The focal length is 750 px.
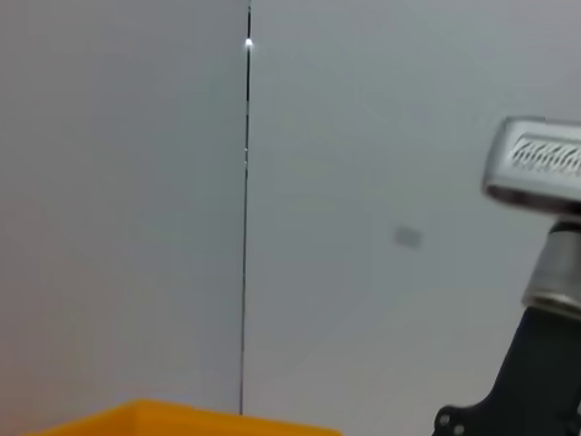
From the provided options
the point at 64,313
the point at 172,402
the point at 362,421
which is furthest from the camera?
the point at 362,421

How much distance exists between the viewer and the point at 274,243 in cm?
88.8

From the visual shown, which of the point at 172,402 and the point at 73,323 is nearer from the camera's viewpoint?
the point at 73,323

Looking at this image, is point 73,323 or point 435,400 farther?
point 435,400

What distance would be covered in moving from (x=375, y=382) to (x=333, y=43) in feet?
1.281

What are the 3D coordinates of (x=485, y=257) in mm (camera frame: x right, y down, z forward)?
(207, 42, 810)

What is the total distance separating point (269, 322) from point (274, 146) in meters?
0.209

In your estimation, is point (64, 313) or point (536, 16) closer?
point (64, 313)

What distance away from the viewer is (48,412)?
23.46 inches

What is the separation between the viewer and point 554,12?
79.3 centimetres

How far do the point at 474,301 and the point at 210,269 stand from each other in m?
0.286

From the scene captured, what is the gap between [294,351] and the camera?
87.7cm

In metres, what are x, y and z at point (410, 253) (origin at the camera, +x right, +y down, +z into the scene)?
(0.133, 0.039, 0.836)

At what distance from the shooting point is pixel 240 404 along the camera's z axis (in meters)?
0.894

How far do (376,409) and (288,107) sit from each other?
1.183ft

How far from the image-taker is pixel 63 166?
604mm

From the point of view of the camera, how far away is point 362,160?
2.808ft

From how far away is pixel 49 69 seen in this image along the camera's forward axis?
1.930 feet

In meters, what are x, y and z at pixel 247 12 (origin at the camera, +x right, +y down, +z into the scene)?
(-0.052, -0.250, 0.901)

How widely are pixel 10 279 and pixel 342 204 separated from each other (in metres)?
0.412

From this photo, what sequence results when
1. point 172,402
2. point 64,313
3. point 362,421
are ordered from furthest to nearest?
1. point 362,421
2. point 172,402
3. point 64,313

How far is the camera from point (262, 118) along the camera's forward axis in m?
0.897
